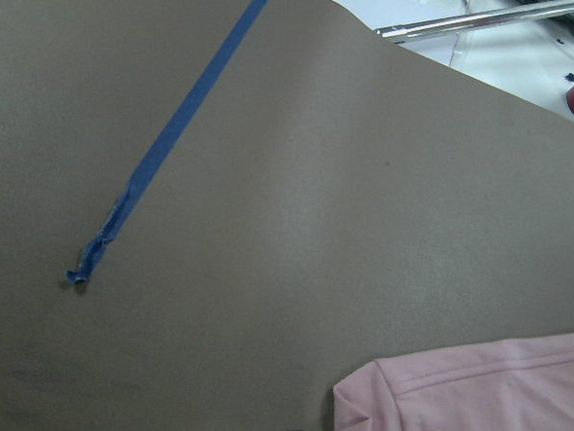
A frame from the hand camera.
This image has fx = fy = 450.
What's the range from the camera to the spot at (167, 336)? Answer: 19.4 centimetres
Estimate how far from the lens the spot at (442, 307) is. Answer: 23.3 centimetres
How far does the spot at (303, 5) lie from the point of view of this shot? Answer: 33.9 centimetres
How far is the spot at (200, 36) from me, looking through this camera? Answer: 29.6 centimetres
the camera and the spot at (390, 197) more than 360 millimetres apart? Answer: Nope
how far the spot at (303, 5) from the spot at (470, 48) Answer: 29.6 centimetres
